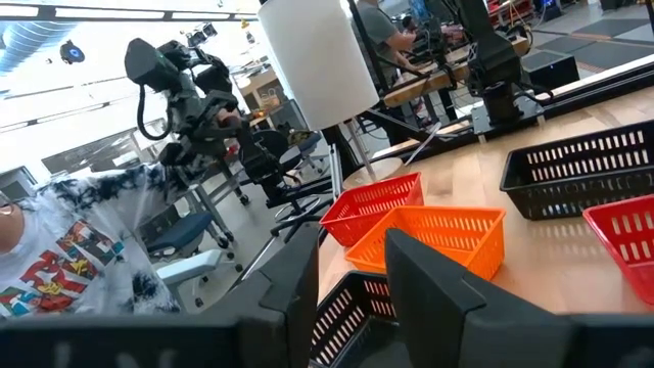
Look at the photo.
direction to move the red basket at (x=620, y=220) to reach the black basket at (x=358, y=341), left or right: left
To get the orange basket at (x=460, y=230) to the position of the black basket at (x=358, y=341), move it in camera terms 119 millimetres left, 110 millimetres down and 33 millimetres back.
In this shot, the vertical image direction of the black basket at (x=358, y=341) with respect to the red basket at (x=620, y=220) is down.
